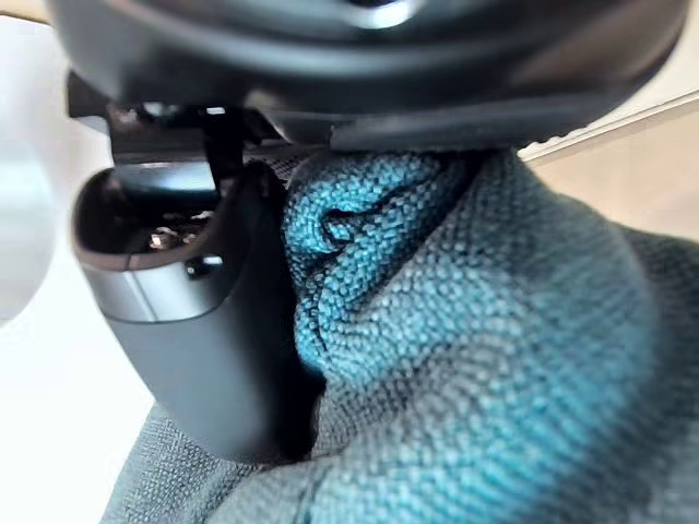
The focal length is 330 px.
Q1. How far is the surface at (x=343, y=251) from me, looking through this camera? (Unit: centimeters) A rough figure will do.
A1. 6 centimeters

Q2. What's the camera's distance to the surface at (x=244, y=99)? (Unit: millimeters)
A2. 48 millimeters

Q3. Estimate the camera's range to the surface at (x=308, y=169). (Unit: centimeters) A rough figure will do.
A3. 6 centimeters

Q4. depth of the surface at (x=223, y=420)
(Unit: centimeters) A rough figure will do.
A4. 7 centimeters

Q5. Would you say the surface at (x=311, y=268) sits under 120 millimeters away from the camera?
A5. yes

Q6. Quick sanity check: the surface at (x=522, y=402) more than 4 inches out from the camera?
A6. no

